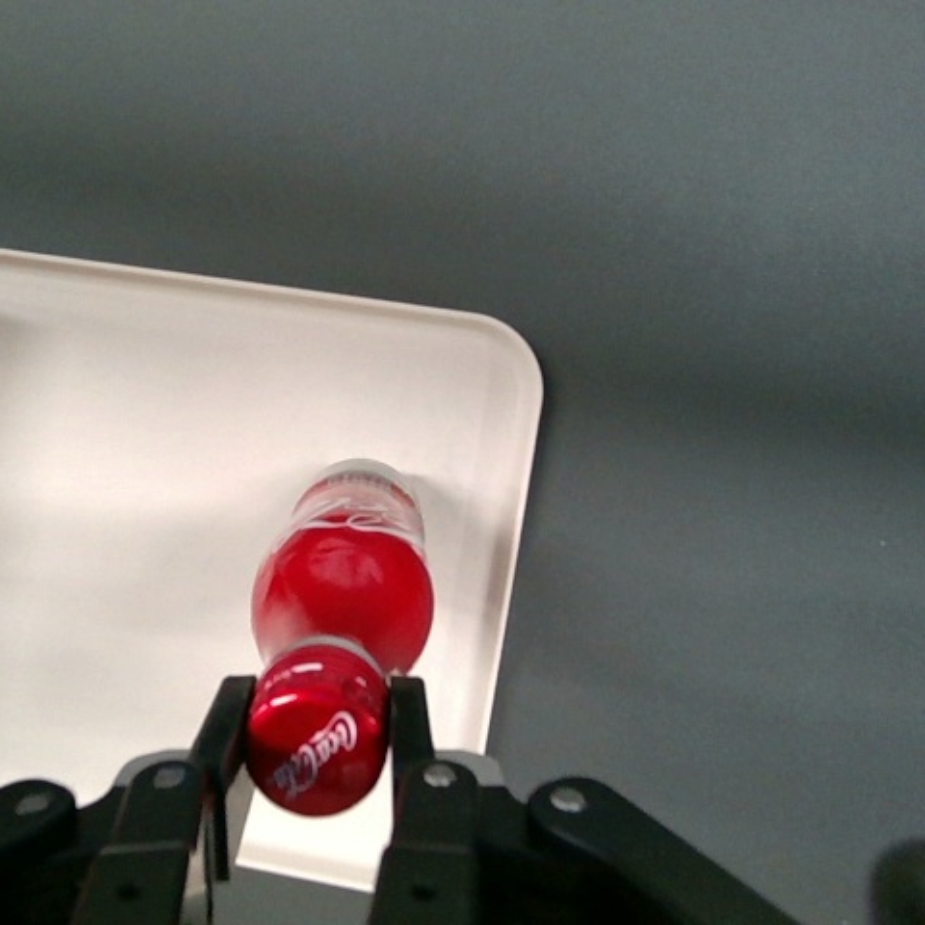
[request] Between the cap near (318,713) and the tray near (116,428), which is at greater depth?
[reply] the tray
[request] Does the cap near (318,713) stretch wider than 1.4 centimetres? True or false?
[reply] true
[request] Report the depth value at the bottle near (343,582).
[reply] 18.5 centimetres
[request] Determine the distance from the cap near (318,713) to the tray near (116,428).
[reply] 25.5 centimetres
